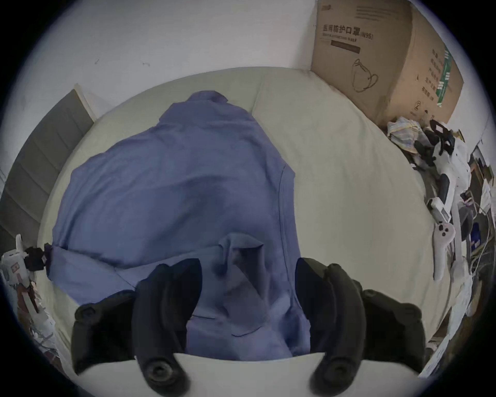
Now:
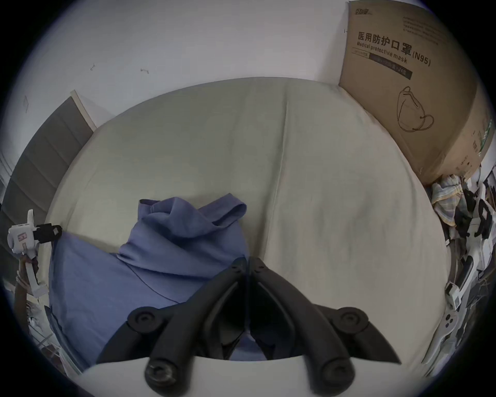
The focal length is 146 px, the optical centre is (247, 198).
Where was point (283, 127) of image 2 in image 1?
[258, 92]
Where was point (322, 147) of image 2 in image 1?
[284, 100]
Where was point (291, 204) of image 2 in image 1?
[261, 121]
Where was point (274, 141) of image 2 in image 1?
[251, 98]
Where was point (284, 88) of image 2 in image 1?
[261, 73]
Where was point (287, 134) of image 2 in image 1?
[260, 95]
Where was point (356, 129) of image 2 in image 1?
[314, 93]
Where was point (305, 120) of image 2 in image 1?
[274, 89]
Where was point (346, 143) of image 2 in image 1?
[303, 98]
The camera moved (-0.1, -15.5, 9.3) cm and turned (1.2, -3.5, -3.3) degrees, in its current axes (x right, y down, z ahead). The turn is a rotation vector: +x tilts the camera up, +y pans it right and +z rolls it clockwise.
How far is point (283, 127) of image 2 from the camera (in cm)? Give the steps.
In image 1: (258, 92)
Lens distortion: too large to triangulate
Depth ≈ 26.2 cm
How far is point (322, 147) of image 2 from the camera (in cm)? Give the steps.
In image 1: (284, 100)
Lens distortion: too large to triangulate
Depth ≈ 22.7 cm
